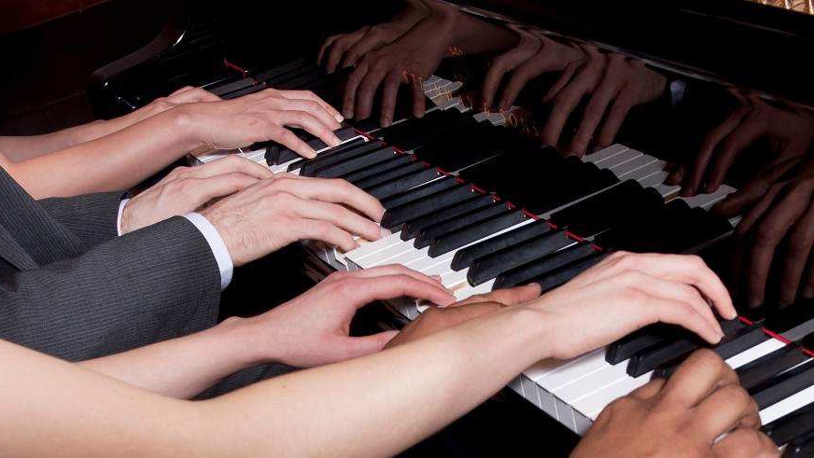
How far from the white piano key at column 805, row 396 is the white shirt cuff at column 214, row 246? No need to be exact.
Answer: 0.6 m
What's the distance to the white shirt cuff at column 214, row 246 from the camera position? No need to be exact.
Answer: 1.5 m
How far is the surface at column 590, row 230 from the surface at column 159, row 320? No need to be exact.
Answer: 0.4 m
Say whether the white piano key at column 805, row 396 sits closer to the lens than the surface at column 590, row 230 does.
Answer: Yes
Compute the depth of the surface at column 159, row 320 in camera coordinates. No need to be exact.
Answer: 1.4 m
How far off is the surface at column 171, row 306 from whoever took this picture? No need to be exact.
Answer: 1.4 m
Please determine how far apart the surface at column 171, row 306 and the surface at column 716, row 133 are. No need to be exact.
Answer: 0.5 m
